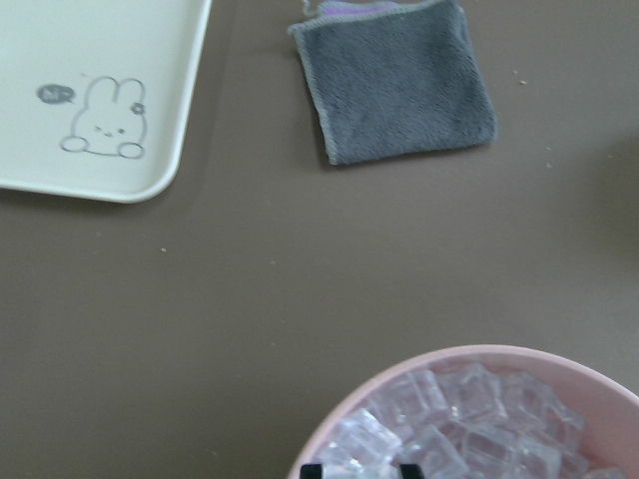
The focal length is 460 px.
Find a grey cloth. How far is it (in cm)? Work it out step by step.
Location: (393, 79)
Edge pixels: (312, 94), (477, 69)
Size in the image = √((477 - 312)² + (94 - 69)²) = 167 px
Physical size ≈ 12.0 cm
Depth = focal length × physical size / size in the image = 460 × 12.0 / 167 = 33.1 cm
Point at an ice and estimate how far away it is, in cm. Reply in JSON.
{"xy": [431, 451], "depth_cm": 23.0}
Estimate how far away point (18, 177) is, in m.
0.33
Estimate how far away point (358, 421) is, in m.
0.21
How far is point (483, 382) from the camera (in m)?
0.22
